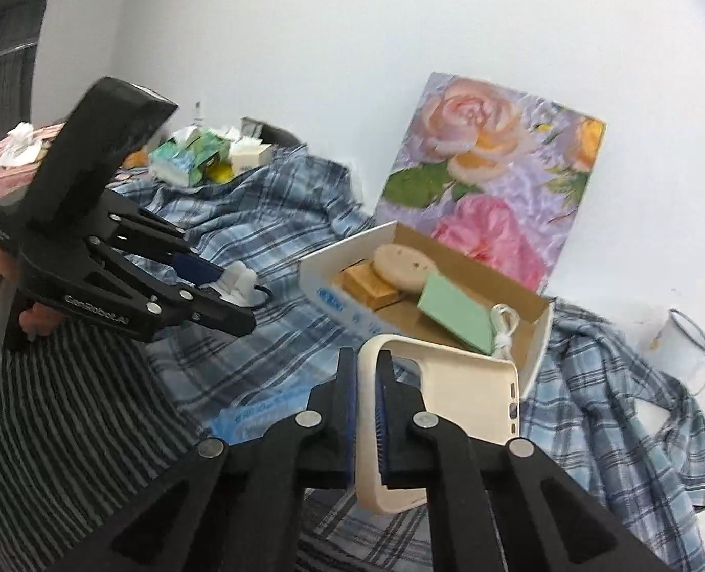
The camera is separated from the spot at pixel x=564, y=266 by 44.7 centimeters.
The camera is separated from the spot at pixel x=232, y=258 by 35.9 centimeters.
The camera is separated from the spot at pixel x=351, y=360 by 11.3 centimeters.
The camera is separated from the spot at pixel x=367, y=436 by 9.9 centimeters.
